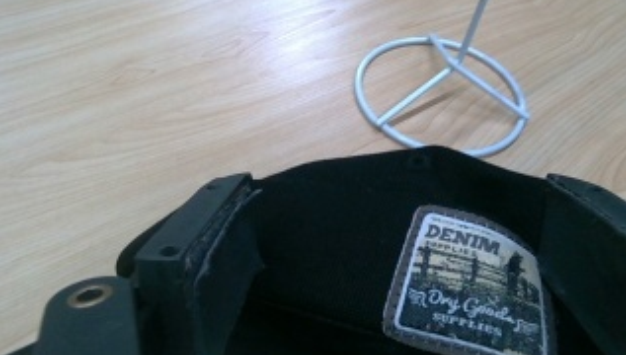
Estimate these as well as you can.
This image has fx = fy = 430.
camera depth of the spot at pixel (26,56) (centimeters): 34
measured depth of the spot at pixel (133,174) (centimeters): 28
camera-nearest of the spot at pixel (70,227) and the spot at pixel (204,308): spot at pixel (204,308)
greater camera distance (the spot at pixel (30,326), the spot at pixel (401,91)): spot at pixel (401,91)
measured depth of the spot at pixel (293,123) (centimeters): 31
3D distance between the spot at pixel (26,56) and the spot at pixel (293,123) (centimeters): 21
